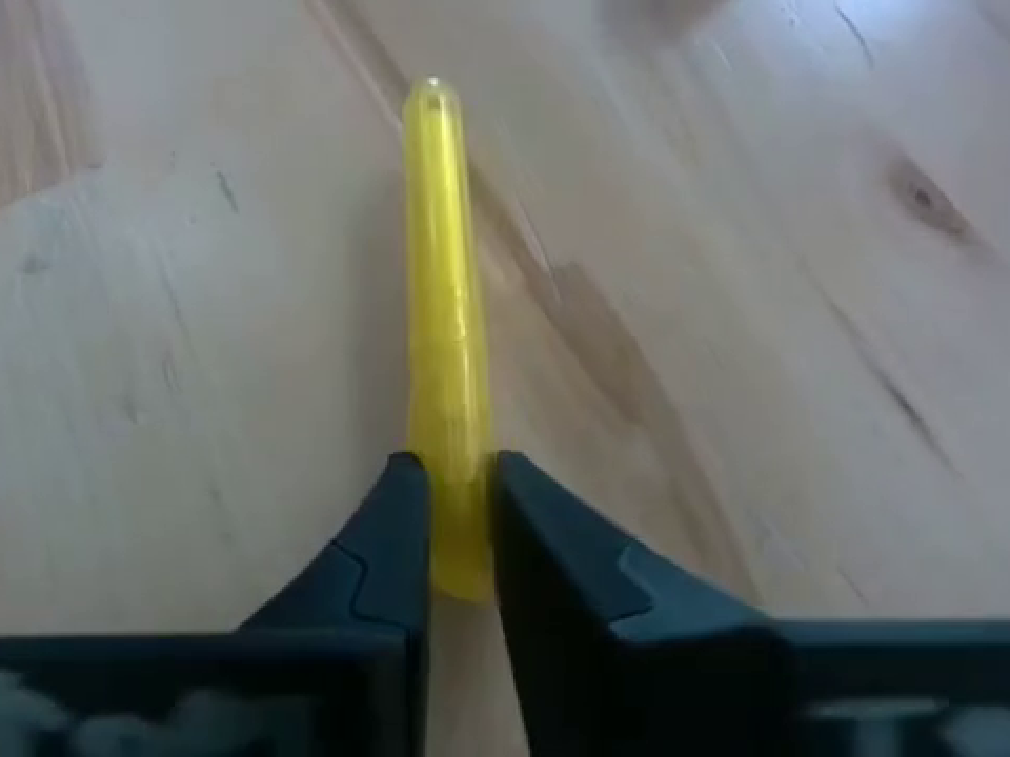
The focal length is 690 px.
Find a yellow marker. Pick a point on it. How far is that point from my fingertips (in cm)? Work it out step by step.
Where the fingertips would meet: at (472, 490), depth ≈ 10.9 cm
Yellow marker: at (449, 381), depth ≈ 10.6 cm
Forward = object depth − fingertip depth = 10.6 − 10.9 = -0.3 cm
Right of the fingertips ≈ -0.4 cm
Down from the fingertips ≈ -1.7 cm
Distance = √(forward² + right² + down²) = √((-0.3)² + (-0.4)² + (-1.7)²) = 1.8 cm
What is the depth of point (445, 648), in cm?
10.1
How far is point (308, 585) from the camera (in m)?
0.065
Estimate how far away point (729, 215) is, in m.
0.119
